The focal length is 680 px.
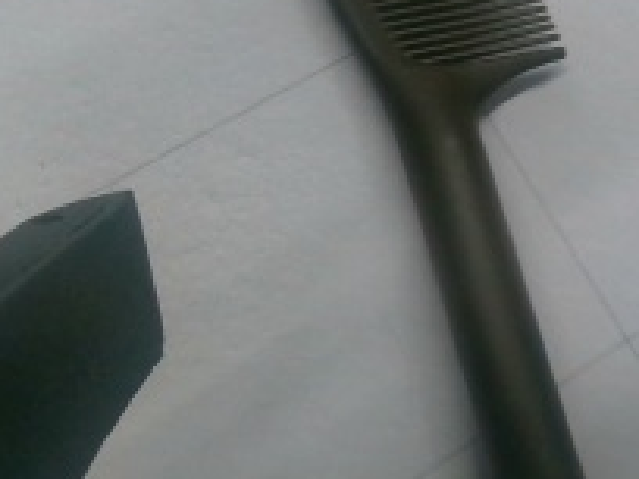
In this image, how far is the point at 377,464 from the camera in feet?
0.495

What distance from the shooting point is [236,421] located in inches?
6.13

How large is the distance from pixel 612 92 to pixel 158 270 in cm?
11.6

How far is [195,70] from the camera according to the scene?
0.170 meters

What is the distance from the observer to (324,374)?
0.510ft

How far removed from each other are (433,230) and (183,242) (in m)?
0.057

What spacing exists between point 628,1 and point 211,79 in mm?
105

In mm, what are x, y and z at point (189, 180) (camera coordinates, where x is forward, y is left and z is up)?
(166, 29, 13)

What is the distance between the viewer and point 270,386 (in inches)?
6.15

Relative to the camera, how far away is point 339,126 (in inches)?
6.50

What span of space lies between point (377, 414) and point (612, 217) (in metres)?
0.073

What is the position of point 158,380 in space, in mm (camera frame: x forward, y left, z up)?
(159, 35, -32)

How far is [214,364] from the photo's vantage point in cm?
15.8

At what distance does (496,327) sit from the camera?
142mm

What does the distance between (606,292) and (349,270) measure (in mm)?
61

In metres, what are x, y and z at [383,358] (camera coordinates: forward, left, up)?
(0.155, -0.015, -0.027)

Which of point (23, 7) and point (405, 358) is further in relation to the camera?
point (23, 7)

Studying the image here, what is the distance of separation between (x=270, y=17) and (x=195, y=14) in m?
0.017

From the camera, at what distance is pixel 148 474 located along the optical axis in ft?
0.510
